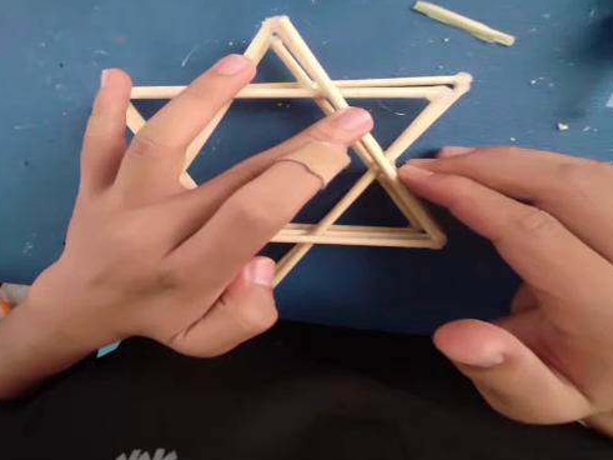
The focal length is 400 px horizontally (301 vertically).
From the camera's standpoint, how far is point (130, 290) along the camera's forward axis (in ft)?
0.504

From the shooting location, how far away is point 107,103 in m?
0.136

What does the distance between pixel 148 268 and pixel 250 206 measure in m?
0.054

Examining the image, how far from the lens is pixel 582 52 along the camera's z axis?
176mm

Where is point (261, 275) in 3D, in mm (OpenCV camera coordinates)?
(-19, 24, 169)

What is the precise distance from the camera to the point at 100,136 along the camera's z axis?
140 millimetres

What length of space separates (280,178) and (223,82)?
4.9 centimetres

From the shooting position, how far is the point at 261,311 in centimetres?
15.9

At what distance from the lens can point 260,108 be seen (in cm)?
18.2

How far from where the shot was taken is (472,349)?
5.36 inches

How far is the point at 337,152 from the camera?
0.443ft

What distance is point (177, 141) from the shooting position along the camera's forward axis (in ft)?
0.415

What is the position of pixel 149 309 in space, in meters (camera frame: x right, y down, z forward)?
(-0.062, 0.041, 0.160)

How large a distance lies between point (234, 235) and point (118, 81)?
93 mm

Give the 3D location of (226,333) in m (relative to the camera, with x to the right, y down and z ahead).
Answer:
(-0.031, 0.050, 0.161)
